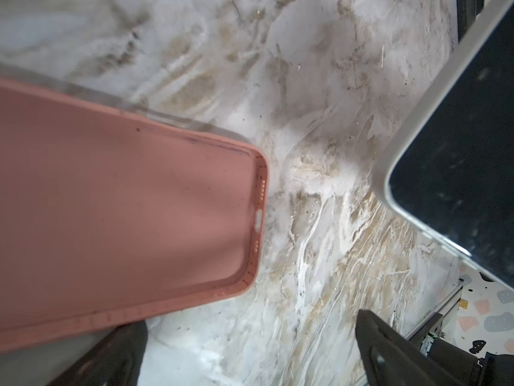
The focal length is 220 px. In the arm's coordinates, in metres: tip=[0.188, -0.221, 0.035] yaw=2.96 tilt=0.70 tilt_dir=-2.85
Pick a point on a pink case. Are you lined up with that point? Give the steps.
Pink case: pixel (105, 209)
Spot straight below the gripper: (218, 299)
Gap right in the image: about -0.045 m
Gap up in the image: about 0.051 m
Image right, in the arm's axes = (cos(yaw), sin(yaw)) = (cos(2.96), sin(2.96)) = (-0.984, 0.181)
Image up, in the arm's axes = (-sin(yaw), cos(yaw)) = (-0.181, -0.984)
Move = gap right * image right + gap up * image up = -0.045 * (-0.984, 0.181) + 0.051 * (-0.181, -0.984) = (0.035, -0.058) m
New position = tip + move = (0.188, -0.221) + (0.035, -0.058) = (0.223, -0.279) m
Distance to move = sqrt(0.035^2 + (-0.058)^2) = 0.068 m
Lined up (within 0.02 m)? 0.068 >= 0.02, so no
